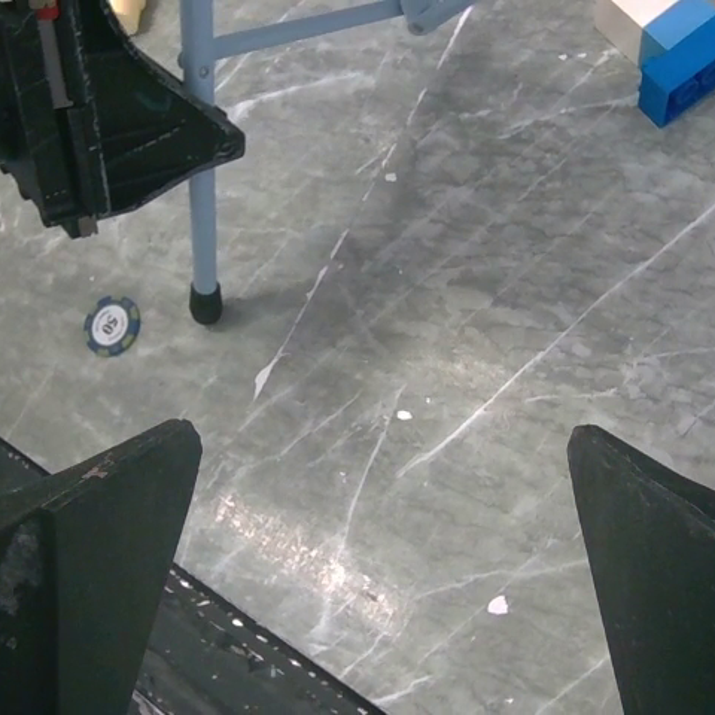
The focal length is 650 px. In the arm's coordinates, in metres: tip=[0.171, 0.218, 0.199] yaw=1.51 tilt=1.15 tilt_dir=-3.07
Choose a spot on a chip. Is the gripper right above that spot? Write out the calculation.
Chip: pixel (113, 323)
Going straight down, the gripper lands at: (500, 486)
Gap right in the picture ≈ -0.240 m
Gap up in the picture ≈ 0.104 m
Picture right, in the arm's axes = (cos(yaw), sin(yaw)) = (cos(1.51), sin(1.51)) = (0.061, 0.998)
Picture up, in the arm's axes = (-sin(yaw), cos(yaw)) = (-0.998, 0.061)
Move = gap right · picture right + gap up · picture up = -0.240 · (0.061, 0.998) + 0.104 · (-0.998, 0.061) = (-0.118, -0.233) m
Goal = tip + move = (0.171, 0.218) + (-0.118, -0.233) = (0.053, -0.015) m
Length of the move = √((-0.118)² + (-0.233)²) = 0.261 m
Lined up (within 0.02 m)? 0.261 ≥ 0.02, so no
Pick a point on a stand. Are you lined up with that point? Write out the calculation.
Stand: pixel (204, 48)
Going straight down, the gripper lands at: (500, 486)
Gap right in the picture ≈ -0.096 m
Gap up in the picture ≈ 0.171 m
Picture right, in the arm's axes = (cos(yaw), sin(yaw)) = (cos(1.51), sin(1.51)) = (0.061, 0.998)
Picture up, in the arm's axes = (-sin(yaw), cos(yaw)) = (-0.998, 0.061)
Move = gap right · picture right + gap up · picture up = -0.096 · (0.061, 0.998) + 0.171 · (-0.998, 0.061) = (-0.177, -0.085) m
Goal = tip + move = (0.171, 0.218) + (-0.177, -0.085) = (-0.006, 0.133) m
Length of the move = √((-0.177)² + (-0.085)²) = 0.196 m
Lined up (within 0.02 m)? 0.196 ≥ 0.02, so no
